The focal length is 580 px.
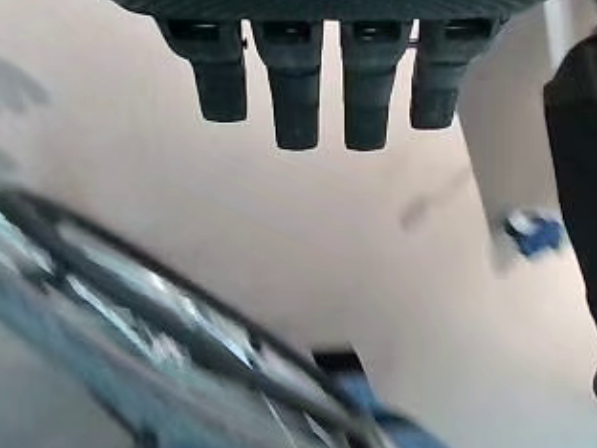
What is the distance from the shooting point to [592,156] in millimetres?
73

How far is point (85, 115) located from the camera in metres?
0.632

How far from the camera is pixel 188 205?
73.0 centimetres

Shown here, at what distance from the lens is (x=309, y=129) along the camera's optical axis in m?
0.196

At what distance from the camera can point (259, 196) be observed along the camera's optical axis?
0.784 meters

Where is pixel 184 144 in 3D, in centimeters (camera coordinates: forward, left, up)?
(70.4, 13.7, 9.8)

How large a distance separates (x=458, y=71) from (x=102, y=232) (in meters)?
0.615

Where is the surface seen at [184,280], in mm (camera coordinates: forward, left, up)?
(758, 147, -72)

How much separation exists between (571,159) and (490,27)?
0.101ft

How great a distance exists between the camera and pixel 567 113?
7.5 cm

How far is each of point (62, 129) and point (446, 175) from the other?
24.53 inches

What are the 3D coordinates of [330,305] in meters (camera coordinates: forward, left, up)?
(0.914, -0.051, -0.127)

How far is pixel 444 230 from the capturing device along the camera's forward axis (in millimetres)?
1021

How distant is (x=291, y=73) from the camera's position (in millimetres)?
152

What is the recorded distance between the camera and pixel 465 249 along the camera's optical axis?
3.512 ft
